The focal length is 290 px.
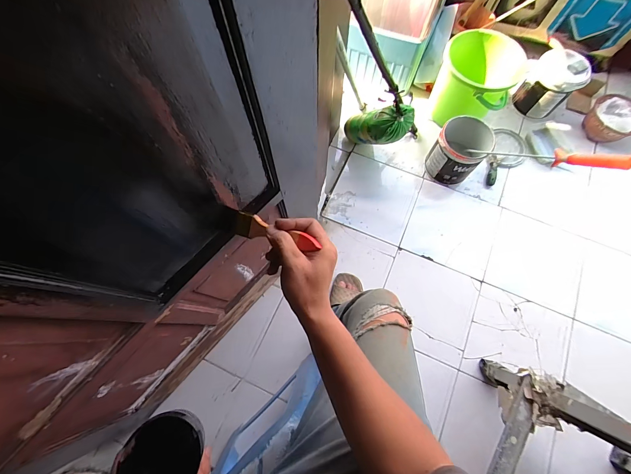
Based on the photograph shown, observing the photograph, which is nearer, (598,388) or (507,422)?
(507,422)

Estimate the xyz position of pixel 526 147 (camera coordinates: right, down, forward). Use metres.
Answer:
(0.894, -0.376, 1.222)

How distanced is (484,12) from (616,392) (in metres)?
1.560

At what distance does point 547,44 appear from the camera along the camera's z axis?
1.296 meters

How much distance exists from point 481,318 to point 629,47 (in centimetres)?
149.3

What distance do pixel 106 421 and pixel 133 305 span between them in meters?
0.418

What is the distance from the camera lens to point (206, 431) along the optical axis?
0.834 m

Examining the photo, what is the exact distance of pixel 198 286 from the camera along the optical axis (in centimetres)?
54.9

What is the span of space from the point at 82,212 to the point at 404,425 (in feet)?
1.905

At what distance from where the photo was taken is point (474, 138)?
43.65 inches

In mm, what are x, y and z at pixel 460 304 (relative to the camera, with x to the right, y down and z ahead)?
(470, 219, 939)

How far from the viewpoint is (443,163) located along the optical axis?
41.12 inches

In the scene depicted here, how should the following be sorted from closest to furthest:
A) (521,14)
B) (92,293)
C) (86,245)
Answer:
1. (92,293)
2. (86,245)
3. (521,14)

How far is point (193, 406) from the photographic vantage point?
0.846 m

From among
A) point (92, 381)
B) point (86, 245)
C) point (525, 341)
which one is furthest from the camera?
point (525, 341)

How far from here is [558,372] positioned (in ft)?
3.002

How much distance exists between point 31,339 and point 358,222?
88.0cm

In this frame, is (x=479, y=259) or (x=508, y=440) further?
(x=479, y=259)

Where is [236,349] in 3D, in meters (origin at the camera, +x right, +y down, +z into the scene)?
(-0.249, 0.355, 0.911)

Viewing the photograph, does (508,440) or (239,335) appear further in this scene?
(239,335)

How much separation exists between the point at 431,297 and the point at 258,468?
707mm

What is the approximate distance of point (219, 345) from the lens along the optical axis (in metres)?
0.908

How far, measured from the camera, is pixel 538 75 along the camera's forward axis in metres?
1.181
